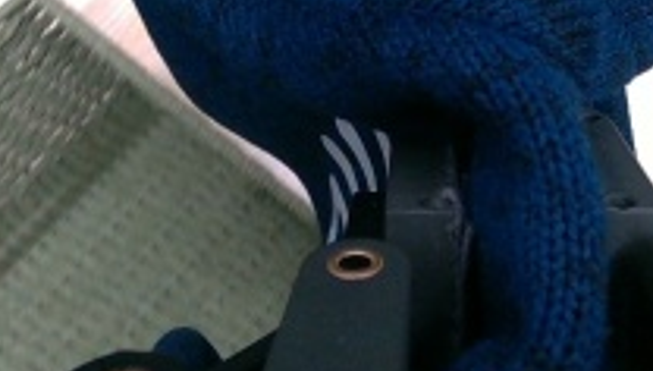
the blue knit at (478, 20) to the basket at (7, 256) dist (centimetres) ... 42
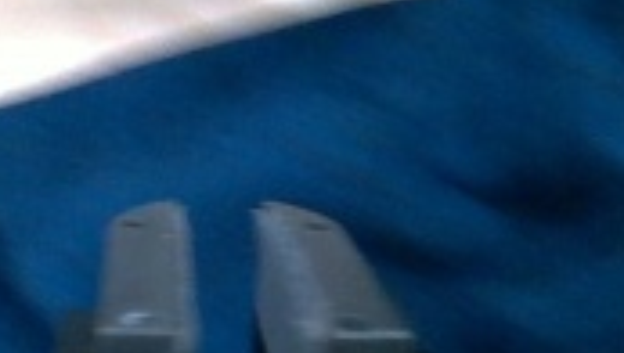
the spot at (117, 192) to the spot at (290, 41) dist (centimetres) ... 7
